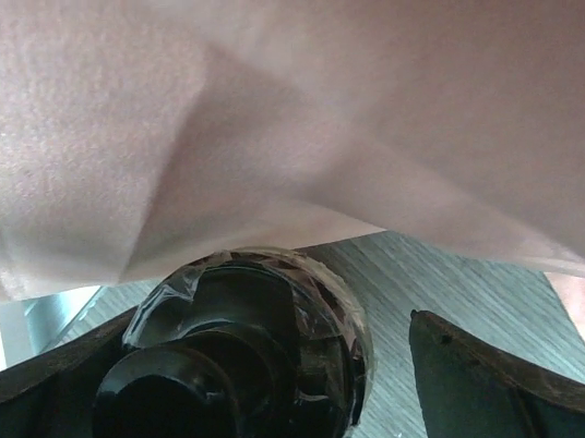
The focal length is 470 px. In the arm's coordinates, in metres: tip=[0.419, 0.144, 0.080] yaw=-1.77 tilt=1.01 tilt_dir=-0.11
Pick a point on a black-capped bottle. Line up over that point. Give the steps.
Black-capped bottle: pixel (188, 426)
Going straight down, the gripper lands at: (281, 320)
Error right in the picture ≈ -0.007 m
Error up in the picture ≈ -0.020 m
Picture right, in the arm's axes = (cos(yaw), sin(yaw)) = (cos(-1.77), sin(-1.77)) = (-0.198, -0.980)
Picture up, in the arm's axes = (-sin(yaw), cos(yaw)) = (0.980, -0.198)
Move = error right · picture right + error up · picture up = -0.007 · (-0.198, -0.980) + (-0.020) · (0.980, -0.198) = (-0.018, 0.011) m
Target = tip + move = (0.419, 0.144) + (-0.018, 0.011) = (0.401, 0.155) m
Distance to move = √((-0.018)² + 0.011²) = 0.021 m
Lined up already (within 0.02 m)? 0.021 ≥ 0.02, so no
